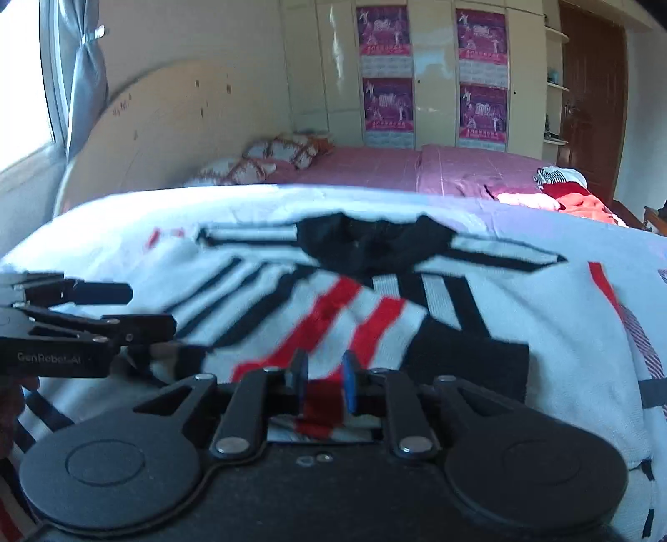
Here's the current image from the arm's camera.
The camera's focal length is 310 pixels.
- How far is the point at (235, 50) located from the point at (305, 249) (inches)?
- Around 75.5 in, point to point.
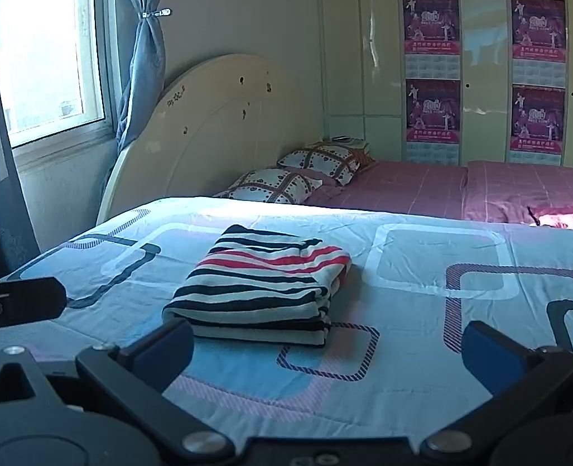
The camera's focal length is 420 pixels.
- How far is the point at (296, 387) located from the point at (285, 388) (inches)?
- Around 0.5 in, point to point.
